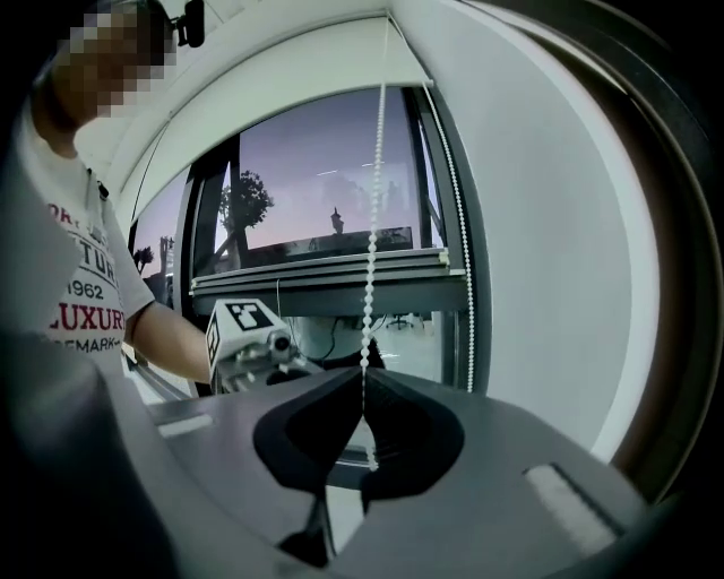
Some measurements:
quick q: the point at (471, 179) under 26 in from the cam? yes
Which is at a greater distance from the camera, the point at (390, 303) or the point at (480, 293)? point at (390, 303)
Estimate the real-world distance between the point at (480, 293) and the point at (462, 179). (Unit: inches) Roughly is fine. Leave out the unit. 9
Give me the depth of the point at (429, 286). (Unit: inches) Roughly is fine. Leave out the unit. 14
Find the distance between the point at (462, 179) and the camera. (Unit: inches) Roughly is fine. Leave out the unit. 11
